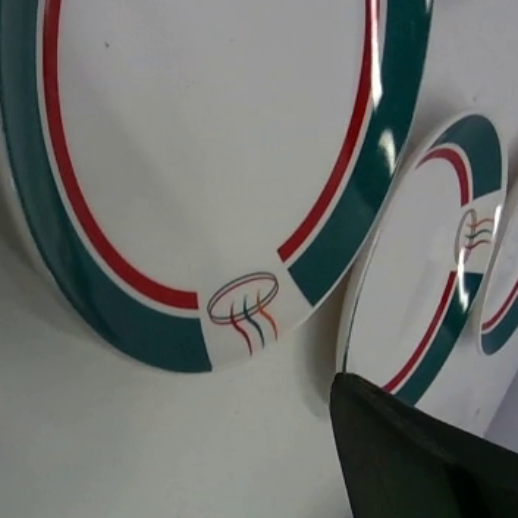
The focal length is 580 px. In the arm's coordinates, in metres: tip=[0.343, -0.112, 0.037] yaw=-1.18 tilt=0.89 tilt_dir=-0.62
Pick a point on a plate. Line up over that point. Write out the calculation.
Plate: pixel (198, 119)
Where the gripper would land: (61, 332)
Error right in the image ≈ 0.056 m
Error up in the image ≈ 0.058 m
Image right, in the arm's axes = (cos(yaw), sin(yaw)) = (cos(-1.18), sin(-1.18)) = (0.381, -0.925)
Image up, in the arm's axes = (-sin(yaw), cos(yaw)) = (0.925, 0.381)
Move = error right * image right + error up * image up = 0.056 * (0.381, -0.925) + 0.058 * (0.925, 0.381) = (0.075, -0.030) m
Target = tip + move = (0.343, -0.112) + (0.075, -0.030) = (0.418, -0.142) m
Length of the move = sqrt(0.075^2 + (-0.030)^2) = 0.081 m
Lined up already (within 0.02 m)? 0.081 >= 0.02, so no
